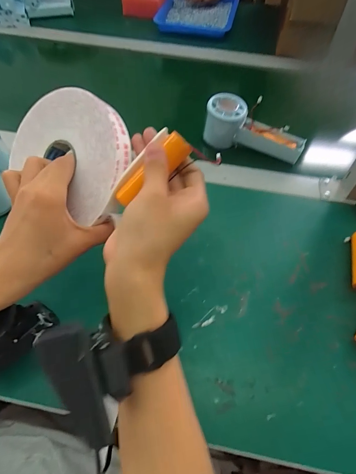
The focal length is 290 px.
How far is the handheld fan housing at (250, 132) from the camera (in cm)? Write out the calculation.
Edges: (205, 120), (306, 140)
Physical size ≈ 15.7 cm
Size in the image = √((306 - 205)² + (140 - 120)²) = 103 px
Depth = focal length · physical size / size in the image = 290 · 15.7 / 103 = 44.2 cm
